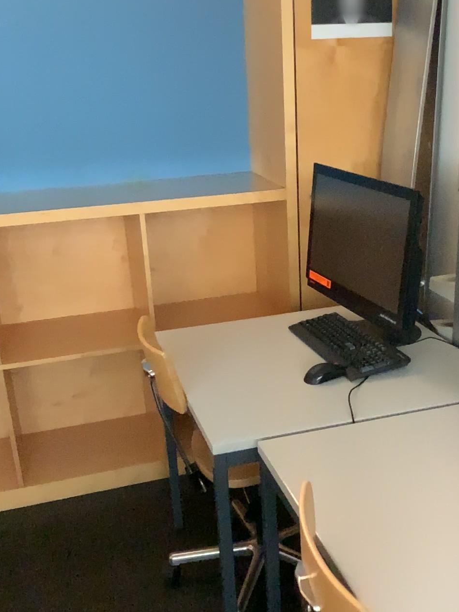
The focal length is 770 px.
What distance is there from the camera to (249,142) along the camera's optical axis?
305 centimetres

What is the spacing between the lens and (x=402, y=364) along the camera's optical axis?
6.80ft

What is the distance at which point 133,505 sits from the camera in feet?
9.22

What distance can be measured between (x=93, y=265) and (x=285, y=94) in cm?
104

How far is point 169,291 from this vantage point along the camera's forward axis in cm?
324

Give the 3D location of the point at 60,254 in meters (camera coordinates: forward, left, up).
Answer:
(3.10, 0.66, 0.20)

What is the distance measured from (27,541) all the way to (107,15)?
1886mm

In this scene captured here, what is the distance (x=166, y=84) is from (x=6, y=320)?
1.10 metres

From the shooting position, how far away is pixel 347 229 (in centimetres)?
225

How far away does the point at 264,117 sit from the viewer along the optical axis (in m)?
2.88

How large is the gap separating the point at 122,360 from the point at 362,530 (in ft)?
6.93

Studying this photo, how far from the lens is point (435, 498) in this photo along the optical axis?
1.45 meters

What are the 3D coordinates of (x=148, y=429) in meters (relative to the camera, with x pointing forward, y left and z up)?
(3.24, 0.34, -0.52)

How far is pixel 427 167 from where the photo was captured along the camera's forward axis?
266 cm

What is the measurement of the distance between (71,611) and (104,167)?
5.33 ft

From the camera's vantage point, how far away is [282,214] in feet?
9.37

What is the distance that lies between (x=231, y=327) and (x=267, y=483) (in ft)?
2.70

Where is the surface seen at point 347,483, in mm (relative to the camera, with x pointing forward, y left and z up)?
(1521, -236, -356)
